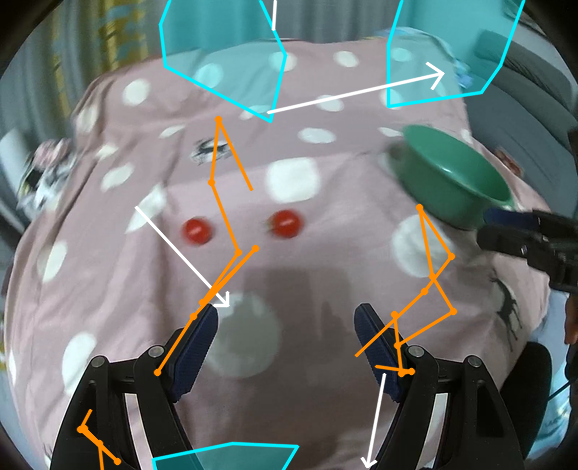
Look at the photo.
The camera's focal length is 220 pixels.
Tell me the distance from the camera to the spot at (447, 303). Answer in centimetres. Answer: 16.5 cm
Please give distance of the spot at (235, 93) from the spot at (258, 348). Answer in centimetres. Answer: 54.8 cm
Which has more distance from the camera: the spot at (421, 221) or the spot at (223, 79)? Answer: The spot at (223, 79)
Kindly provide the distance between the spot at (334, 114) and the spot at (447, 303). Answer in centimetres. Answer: 47.6 cm
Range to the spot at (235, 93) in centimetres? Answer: 44.3 cm
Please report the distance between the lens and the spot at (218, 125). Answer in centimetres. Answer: 41.5 cm
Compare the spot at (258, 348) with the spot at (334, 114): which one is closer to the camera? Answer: The spot at (258, 348)
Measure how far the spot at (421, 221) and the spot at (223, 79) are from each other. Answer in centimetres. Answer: 52.5 cm
